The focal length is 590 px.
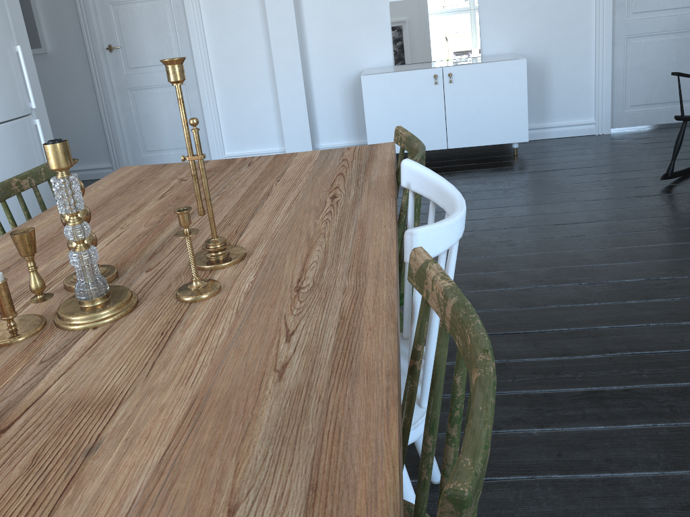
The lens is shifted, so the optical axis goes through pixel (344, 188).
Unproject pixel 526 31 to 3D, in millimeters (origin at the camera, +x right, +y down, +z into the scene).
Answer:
(1453, -1254, 4748)

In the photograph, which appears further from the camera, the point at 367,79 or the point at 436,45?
the point at 436,45

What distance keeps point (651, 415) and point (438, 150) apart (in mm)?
3480

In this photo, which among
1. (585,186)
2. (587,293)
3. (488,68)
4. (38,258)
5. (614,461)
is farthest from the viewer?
(488,68)

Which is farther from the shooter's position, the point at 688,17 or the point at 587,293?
the point at 688,17

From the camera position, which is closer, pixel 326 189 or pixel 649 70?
pixel 326 189

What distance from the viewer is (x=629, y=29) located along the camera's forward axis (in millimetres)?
4731

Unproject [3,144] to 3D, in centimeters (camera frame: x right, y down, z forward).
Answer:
(-185, -23, 321)

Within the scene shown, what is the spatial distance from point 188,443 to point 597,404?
143cm

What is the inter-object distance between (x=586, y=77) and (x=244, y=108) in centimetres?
285

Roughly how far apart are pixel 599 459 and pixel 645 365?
19.0 inches

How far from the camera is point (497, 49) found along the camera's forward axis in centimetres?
480

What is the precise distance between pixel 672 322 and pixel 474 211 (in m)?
1.45

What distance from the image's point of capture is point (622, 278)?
245 cm

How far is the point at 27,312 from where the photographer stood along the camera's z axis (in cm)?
107

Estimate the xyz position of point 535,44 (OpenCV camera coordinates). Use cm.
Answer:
(153, -115, 477)

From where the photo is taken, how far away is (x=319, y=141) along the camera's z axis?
16.8 feet

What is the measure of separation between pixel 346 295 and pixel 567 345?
135 centimetres

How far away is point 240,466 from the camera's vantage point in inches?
24.8

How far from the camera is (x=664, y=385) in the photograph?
1779 millimetres

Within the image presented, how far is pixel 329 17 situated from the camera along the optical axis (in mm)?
4835

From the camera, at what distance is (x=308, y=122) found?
16.1 ft

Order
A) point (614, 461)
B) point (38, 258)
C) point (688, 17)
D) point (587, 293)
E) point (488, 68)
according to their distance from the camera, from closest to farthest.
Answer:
point (38, 258) → point (614, 461) → point (587, 293) → point (488, 68) → point (688, 17)
